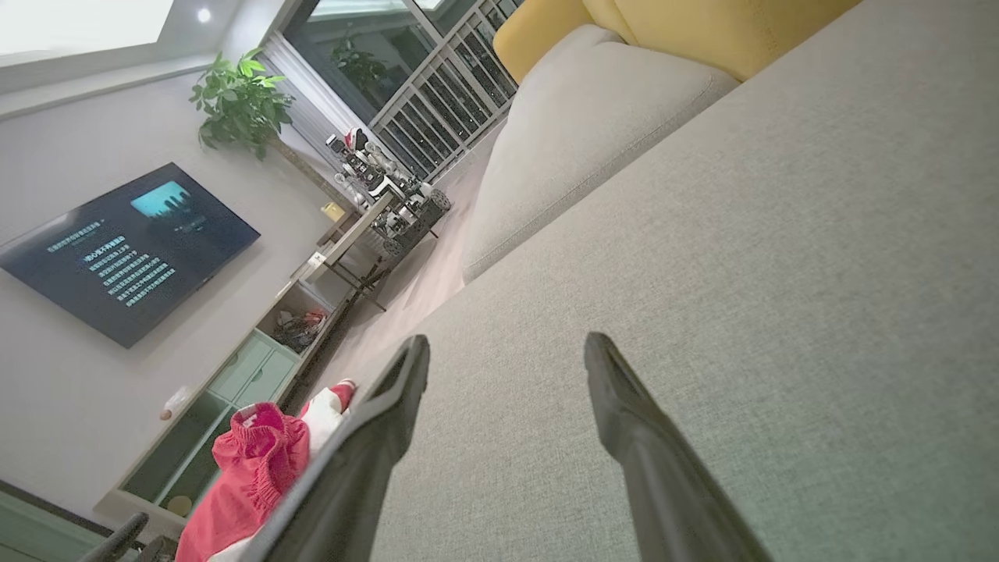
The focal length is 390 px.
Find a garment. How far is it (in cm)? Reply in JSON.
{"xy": [249, 461], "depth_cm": 42.5}
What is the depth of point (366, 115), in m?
3.905
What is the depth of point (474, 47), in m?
3.415
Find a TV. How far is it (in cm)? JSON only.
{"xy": [125, 249], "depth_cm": 210.7}
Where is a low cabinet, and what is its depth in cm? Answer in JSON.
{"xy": [233, 383], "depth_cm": 197.7}
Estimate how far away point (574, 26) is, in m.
2.282
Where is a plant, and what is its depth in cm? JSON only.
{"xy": [241, 102], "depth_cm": 314.2}
